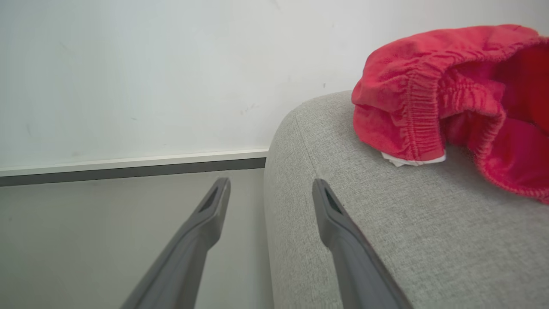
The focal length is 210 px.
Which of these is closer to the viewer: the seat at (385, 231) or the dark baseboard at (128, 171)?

Going with the seat.

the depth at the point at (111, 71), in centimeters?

43.7cm.

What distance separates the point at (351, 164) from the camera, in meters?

Estimated at 0.173m.

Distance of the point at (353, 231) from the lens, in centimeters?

I'd estimate 7.6cm.

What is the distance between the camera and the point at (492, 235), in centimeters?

10.8cm or so.

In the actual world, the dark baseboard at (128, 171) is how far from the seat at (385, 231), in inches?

About 27.3in.

